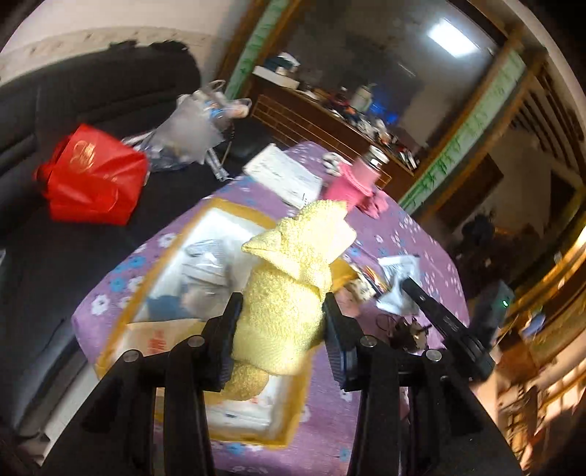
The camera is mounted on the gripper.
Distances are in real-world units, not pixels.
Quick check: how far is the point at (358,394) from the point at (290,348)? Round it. Straight line: 28 centimetres.
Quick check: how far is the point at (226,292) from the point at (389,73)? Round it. Straight line: 163 centimetres.
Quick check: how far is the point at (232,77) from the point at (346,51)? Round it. Straight line: 85 centimetres.
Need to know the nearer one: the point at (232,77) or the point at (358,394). the point at (358,394)
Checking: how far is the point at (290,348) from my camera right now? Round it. About 9 centimetres.
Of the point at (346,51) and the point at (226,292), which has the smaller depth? That's the point at (226,292).
